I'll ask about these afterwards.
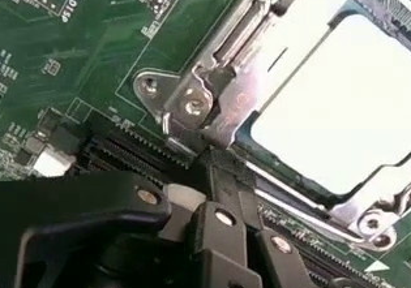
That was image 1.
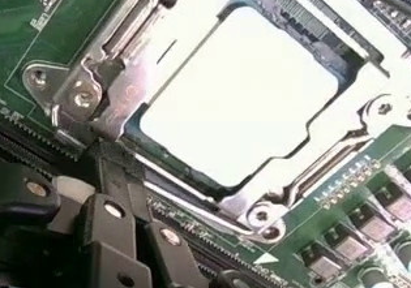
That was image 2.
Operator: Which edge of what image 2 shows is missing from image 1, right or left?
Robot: right
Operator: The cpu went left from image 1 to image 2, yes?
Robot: yes
